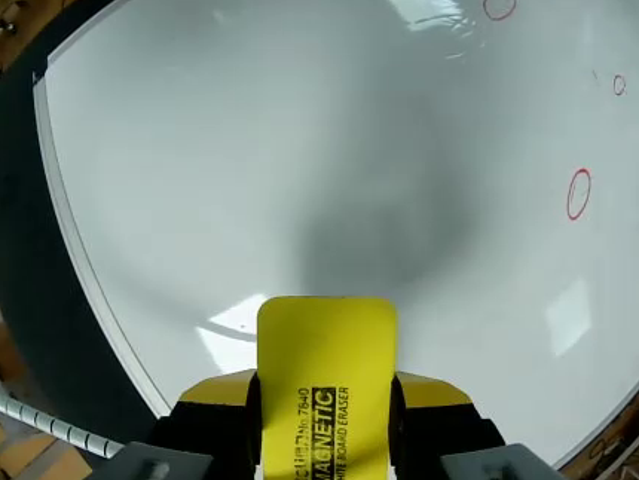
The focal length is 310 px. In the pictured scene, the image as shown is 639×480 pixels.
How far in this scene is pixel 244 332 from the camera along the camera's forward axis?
0.18 meters

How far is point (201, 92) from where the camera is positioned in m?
0.17

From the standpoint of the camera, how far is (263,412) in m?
0.09

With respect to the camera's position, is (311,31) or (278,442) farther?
(311,31)

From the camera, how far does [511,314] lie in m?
0.18

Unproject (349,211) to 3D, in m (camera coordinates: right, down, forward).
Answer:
(0.017, -0.016, 0.174)

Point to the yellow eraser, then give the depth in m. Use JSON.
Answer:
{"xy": [327, 390], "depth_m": 0.089}

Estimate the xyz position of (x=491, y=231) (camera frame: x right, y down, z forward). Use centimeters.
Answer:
(10.7, -0.6, 17.5)

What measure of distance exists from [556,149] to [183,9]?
0.953ft

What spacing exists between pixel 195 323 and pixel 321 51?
0.608 feet

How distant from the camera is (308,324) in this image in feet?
0.31

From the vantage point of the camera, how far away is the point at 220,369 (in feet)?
0.58

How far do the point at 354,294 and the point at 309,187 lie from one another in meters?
0.07

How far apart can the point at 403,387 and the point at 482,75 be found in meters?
0.20

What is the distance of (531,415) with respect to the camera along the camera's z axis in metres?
0.18

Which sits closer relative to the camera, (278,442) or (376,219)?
(278,442)

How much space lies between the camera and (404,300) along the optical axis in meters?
0.18
